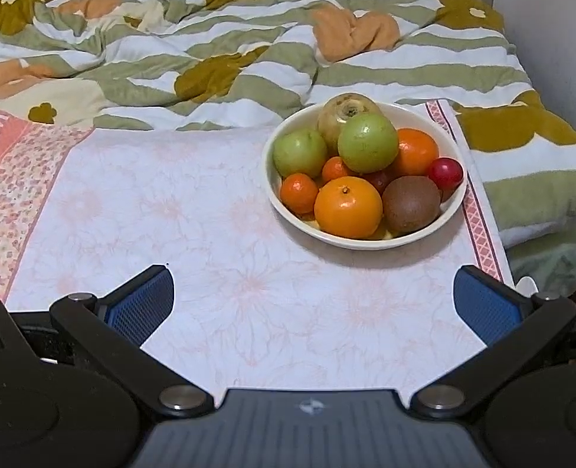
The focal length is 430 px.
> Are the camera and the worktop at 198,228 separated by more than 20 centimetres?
Yes.
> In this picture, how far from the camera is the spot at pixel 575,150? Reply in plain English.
The image puts the spot at pixel 575,150 at a depth of 56 centimetres.
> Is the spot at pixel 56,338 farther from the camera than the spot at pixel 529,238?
No.
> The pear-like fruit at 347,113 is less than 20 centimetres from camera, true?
No.
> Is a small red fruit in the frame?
Yes.
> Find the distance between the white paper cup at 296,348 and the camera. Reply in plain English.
I can't find the white paper cup in this picture.
